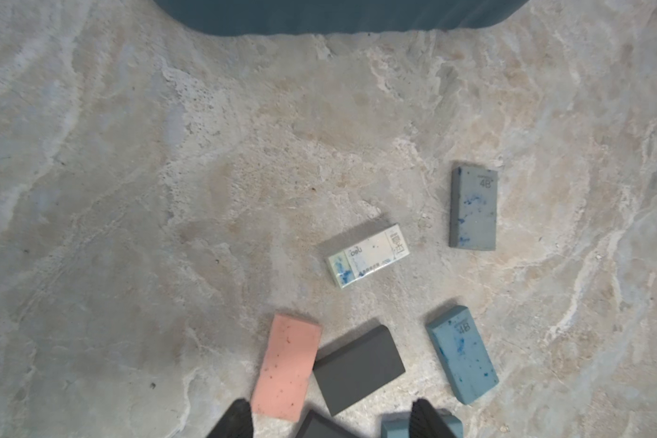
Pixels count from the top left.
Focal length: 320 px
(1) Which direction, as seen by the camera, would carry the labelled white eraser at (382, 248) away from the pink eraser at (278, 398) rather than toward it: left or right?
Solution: right
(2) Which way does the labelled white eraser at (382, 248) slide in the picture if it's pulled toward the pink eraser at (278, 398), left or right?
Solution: left
